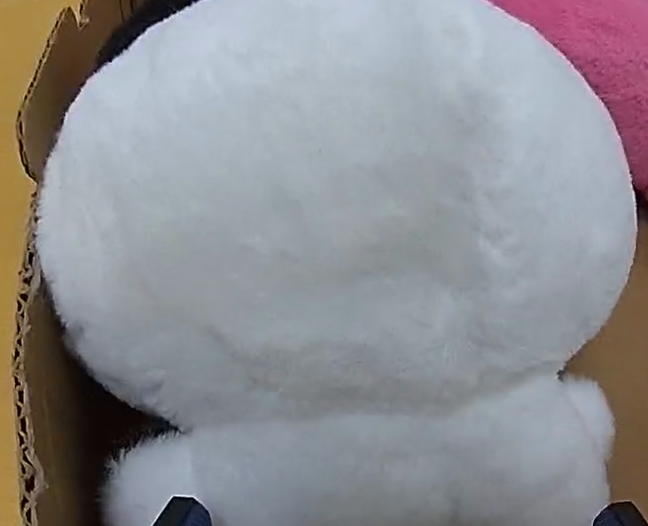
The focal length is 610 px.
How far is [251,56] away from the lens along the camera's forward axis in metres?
0.12

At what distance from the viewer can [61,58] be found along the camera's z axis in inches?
7.31

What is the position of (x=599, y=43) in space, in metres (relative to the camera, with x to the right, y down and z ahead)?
(0.108, -0.093, 0.218)

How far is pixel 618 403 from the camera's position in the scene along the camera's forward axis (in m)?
0.21

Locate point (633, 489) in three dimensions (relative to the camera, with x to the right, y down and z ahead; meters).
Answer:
(0.111, 0.080, 0.187)

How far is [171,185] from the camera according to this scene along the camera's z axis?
11.6 cm

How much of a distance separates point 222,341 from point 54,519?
5.1 cm

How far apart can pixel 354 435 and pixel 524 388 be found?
39 millimetres

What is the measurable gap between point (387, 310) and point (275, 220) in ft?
0.09

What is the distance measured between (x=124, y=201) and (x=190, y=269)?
0.02 metres

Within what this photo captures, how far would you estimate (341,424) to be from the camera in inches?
4.80

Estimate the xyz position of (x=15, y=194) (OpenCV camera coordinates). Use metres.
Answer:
(-0.140, -0.034, 0.248)

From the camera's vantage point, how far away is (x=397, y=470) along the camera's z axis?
0.393ft

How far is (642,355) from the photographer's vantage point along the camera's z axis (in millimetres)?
227

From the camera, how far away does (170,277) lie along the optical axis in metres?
0.12

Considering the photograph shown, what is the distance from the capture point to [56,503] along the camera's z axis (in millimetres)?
109

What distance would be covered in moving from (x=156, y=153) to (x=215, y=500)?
72 mm
